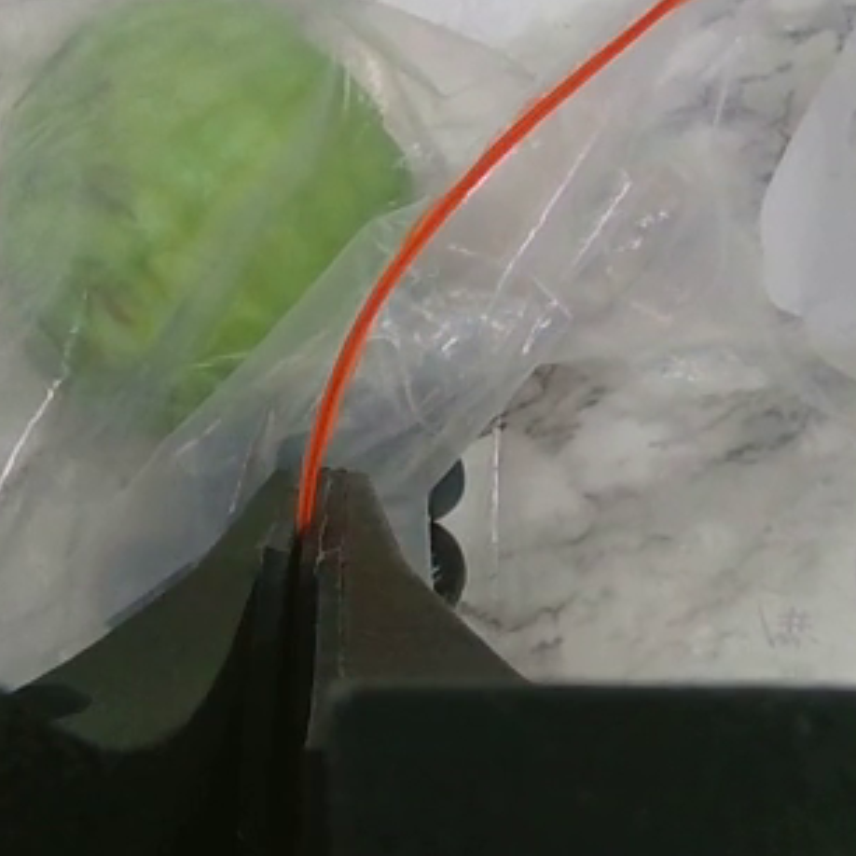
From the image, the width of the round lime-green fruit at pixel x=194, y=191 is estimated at 8 cm.
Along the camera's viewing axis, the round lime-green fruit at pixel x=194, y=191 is 21 cm out.
